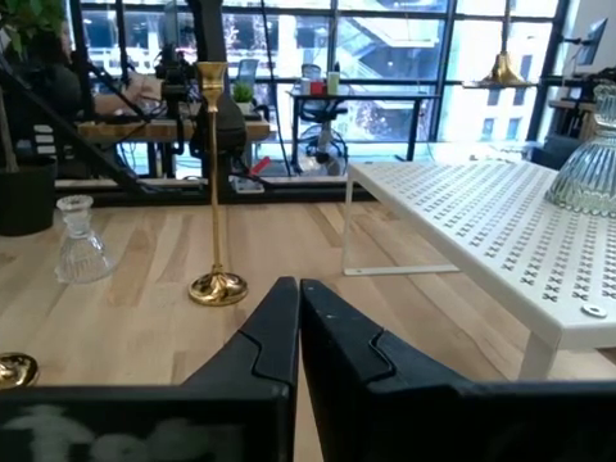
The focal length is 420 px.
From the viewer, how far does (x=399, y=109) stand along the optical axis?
3.498 meters

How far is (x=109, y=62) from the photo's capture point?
282.8 cm

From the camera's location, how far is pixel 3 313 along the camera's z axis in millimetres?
391

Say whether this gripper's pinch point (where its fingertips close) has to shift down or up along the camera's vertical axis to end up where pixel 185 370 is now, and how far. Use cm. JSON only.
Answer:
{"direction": "down", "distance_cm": 9.9}

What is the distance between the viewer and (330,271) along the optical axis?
1.712 feet

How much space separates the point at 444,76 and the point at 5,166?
3.557 m

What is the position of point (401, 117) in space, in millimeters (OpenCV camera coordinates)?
(761, -942, 3515)

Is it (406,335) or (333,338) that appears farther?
(406,335)

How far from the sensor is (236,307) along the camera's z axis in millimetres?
434

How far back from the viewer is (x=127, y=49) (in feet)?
9.248

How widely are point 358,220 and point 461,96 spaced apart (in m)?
3.392

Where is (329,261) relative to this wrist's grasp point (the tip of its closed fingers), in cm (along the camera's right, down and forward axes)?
(2.7, 2.1, 43.9)

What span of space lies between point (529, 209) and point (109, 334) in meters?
0.378

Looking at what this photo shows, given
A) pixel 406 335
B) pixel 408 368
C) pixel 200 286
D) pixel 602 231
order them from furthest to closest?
1. pixel 200 286
2. pixel 406 335
3. pixel 602 231
4. pixel 408 368

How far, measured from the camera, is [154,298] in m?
0.438

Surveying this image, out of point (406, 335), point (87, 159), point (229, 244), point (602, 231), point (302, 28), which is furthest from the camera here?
point (302, 28)

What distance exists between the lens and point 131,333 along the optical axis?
379mm

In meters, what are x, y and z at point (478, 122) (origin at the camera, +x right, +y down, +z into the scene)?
(1.472, -0.947, 3.757)

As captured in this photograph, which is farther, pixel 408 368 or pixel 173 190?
pixel 173 190

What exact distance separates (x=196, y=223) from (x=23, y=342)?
0.324 m

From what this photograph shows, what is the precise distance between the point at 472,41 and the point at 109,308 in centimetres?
385.0

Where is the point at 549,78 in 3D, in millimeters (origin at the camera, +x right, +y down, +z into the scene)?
(1980, -1253, 3586)

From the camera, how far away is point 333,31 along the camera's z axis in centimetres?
325.8

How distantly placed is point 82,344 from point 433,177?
1.209 ft

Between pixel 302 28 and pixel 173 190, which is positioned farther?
pixel 302 28

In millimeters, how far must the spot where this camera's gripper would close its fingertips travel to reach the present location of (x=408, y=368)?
50

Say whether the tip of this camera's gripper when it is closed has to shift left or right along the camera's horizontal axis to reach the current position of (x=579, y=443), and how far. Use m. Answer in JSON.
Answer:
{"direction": "right", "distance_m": 0.023}
